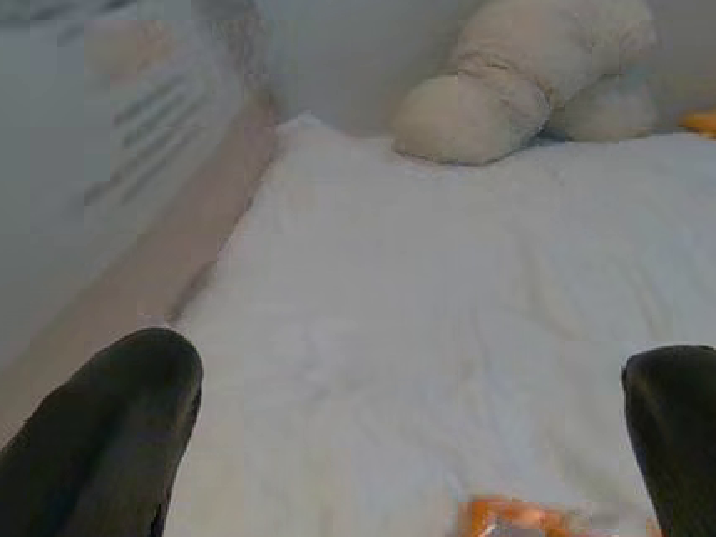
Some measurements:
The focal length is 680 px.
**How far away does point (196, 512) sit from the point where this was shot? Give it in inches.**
Approximately 15.2 in

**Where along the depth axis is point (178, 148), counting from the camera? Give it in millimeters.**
Approximately 710 mm

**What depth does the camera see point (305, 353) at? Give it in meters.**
Approximately 0.548 m

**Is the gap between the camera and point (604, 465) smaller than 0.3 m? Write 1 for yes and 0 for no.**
0

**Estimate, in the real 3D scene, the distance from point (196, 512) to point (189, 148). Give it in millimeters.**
Approximately 456 mm

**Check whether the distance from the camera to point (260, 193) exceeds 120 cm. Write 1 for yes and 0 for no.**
0

